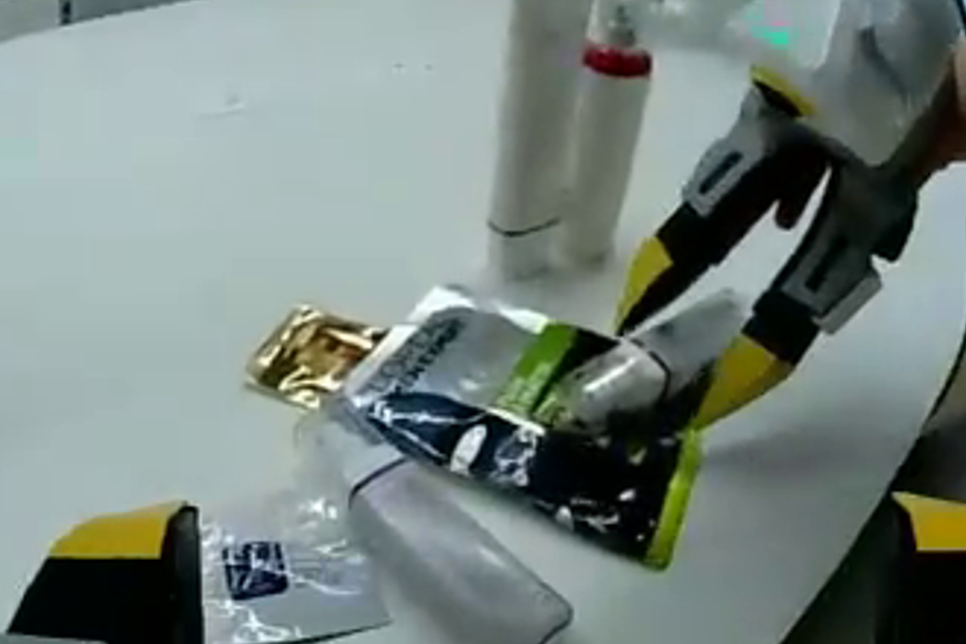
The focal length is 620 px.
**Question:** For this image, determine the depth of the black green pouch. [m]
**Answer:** roughly 0.275 m

